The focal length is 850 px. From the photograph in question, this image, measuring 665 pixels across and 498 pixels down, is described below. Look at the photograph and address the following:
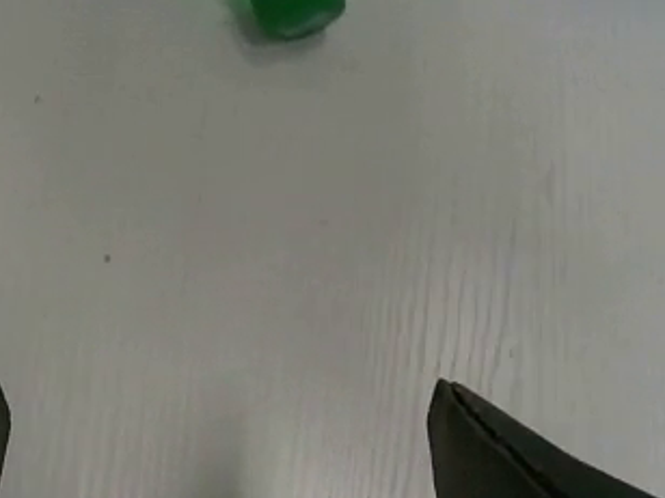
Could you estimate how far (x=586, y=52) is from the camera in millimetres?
315

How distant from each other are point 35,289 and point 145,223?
40 mm

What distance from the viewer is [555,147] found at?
299 mm

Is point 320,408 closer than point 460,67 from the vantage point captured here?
Yes

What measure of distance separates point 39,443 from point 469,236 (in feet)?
0.489

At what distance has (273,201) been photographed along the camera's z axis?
0.274 m

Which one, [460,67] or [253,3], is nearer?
[253,3]

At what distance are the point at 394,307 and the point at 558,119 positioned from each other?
0.092 meters

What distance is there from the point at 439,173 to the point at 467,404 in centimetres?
16.1

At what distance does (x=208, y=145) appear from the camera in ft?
0.909

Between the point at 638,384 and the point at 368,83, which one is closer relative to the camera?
the point at 638,384

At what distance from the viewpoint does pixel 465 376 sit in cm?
26.3

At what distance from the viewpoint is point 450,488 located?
0.450 ft

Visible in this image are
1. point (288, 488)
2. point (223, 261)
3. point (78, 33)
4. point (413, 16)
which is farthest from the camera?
point (413, 16)

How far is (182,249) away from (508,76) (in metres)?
0.130

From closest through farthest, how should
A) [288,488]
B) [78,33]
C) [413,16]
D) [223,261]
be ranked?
[288,488] → [223,261] → [78,33] → [413,16]

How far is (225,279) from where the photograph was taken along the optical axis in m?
0.262

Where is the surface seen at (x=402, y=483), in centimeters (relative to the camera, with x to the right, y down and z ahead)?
(2.0, 6.9, 24.8)

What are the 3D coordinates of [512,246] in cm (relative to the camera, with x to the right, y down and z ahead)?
(5.8, 0.0, 28.2)

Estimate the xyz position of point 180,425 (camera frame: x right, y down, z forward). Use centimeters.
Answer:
(-4.5, 5.2, 24.3)

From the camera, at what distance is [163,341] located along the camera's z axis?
0.251 metres

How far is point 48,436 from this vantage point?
23.5cm

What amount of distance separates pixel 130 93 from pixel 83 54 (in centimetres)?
2.2
